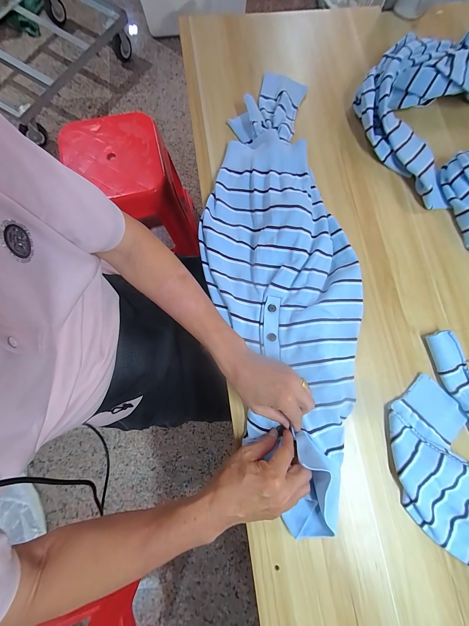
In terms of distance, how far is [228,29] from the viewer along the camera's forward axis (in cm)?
56.3

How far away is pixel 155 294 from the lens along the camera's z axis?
0.33 metres

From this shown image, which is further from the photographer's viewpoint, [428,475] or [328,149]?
[328,149]

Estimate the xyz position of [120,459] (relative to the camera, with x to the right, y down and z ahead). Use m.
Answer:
(-0.489, 0.627, 0.994)

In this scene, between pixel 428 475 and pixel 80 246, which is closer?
pixel 80 246

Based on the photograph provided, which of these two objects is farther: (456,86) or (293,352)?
(456,86)

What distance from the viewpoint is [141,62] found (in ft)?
4.45

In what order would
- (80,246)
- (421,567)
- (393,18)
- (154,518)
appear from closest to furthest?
(80,246) < (154,518) < (421,567) < (393,18)

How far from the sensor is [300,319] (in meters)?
0.38

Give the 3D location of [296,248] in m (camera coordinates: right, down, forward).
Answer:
(0.103, -0.108, 0.388)

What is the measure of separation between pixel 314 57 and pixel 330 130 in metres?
0.29

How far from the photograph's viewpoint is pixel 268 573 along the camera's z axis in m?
0.34

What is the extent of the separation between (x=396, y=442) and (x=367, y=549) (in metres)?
0.17

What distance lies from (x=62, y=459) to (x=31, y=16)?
88.89 inches

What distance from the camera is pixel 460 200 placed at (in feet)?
1.46

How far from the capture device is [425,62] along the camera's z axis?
448 millimetres

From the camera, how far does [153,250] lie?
32.6cm

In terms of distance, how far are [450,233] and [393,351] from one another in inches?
10.52

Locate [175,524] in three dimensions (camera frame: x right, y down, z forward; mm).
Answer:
(-72, 258, 283)

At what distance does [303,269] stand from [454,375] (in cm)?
31.3

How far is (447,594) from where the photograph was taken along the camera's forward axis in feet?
1.15

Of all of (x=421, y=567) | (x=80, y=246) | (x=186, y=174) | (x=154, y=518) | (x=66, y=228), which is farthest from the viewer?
(x=186, y=174)

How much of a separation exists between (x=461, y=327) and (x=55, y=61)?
2.29 metres
